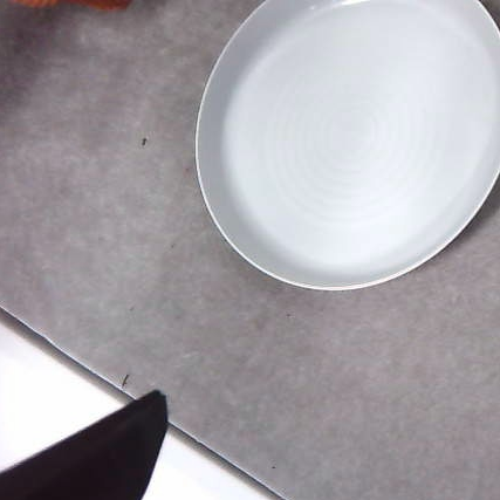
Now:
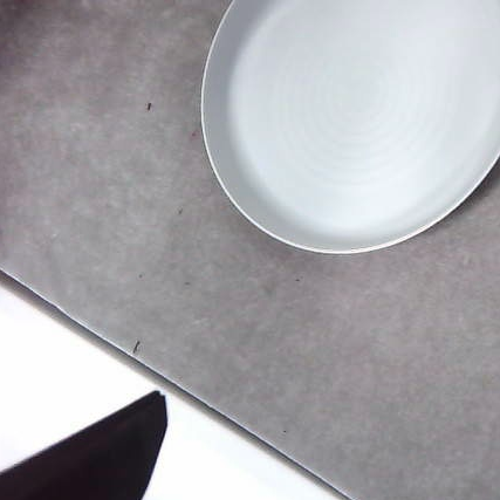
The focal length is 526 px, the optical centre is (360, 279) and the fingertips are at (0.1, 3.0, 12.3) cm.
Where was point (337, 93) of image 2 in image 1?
[329, 132]
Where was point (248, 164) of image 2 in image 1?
[241, 201]
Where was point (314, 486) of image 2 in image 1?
out of view
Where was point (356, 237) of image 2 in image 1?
[347, 273]
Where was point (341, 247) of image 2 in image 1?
[332, 283]
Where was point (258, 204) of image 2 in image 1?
[250, 239]
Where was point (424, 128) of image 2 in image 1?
[414, 166]
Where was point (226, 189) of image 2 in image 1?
[219, 224]
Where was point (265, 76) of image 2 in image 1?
[259, 114]
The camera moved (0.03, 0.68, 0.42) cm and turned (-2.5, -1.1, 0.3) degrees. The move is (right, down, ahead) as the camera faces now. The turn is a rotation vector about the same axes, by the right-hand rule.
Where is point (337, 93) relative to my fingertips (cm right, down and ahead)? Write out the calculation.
Match in image 1: (329, 132)
Lens distortion: small
With the camera's turn undone = (329, 132) rotated by (2.5, 1.1, -0.3) degrees = (338, 107)
Shift in y = 107 − 93 = 14 px
Pixels from centre = 107 − 279 = -172 px
Depth = (focal length × move down − pixels from centre × move ahead) ÷ shift = (526 × 0.68 − (-172) × 0.42) ÷ 14 = (357.68 − (-72.24)) ÷ 14 = 429.92 ÷ 14 = 30.7 cm
Right of the camera = (x − centre x) × depth ÷ focal length = (337 − 360) × 30.7 ÷ 526 = -1.3 cm
Down from the camera = (y − centre y) × depth ÷ focal length = (93 − 279) × 30.7 ÷ 526 = -10.9 cm
Offset = (right, down, depth) − fingertips = (-1.3, -10.9, 30.7) − (0.1, 3.0, 12.3) = (-1.4, -13.9, 18.4) cm
Between the fingers? no
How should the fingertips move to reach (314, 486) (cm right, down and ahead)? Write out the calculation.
Match in image 1: out of view, so can't triangulate
Depth ≈ 29.2 cm
Right of the camera = (x − centre x) × depth ÷ focal length = (314 − 360) × 29.2 ÷ 526 = -2.6 cm
Down from the camera = (y − centre y) × depth ÷ focal length = (486 − 279) × 29.2 ÷ 526 = 11.5 cm
Offset = (right, down, depth) − fingertips = (-2.6, 11.5, 29.2) − (0.1, 3.0, 12.3) = (-2.7, 8.5, 16.9) cm
Between the fingers? no
